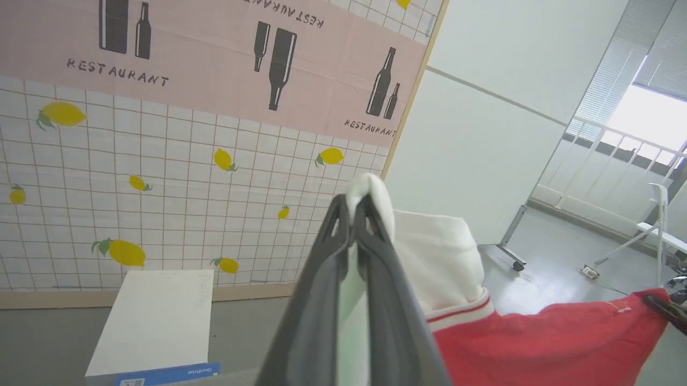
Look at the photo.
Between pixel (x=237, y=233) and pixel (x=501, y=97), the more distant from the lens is pixel (x=501, y=97).
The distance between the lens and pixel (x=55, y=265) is 62 cm.
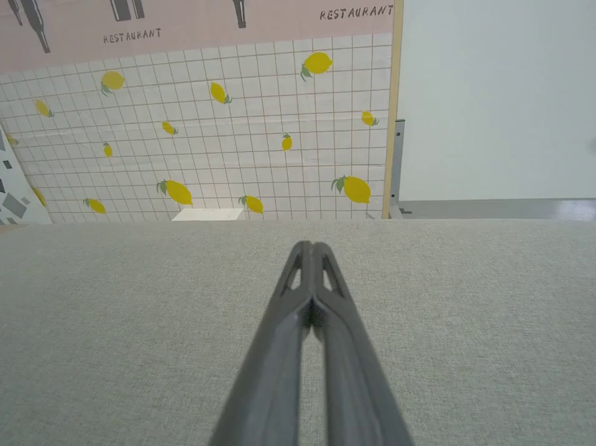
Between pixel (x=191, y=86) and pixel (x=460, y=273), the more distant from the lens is pixel (x=191, y=86).
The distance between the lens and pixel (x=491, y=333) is 25 cm.
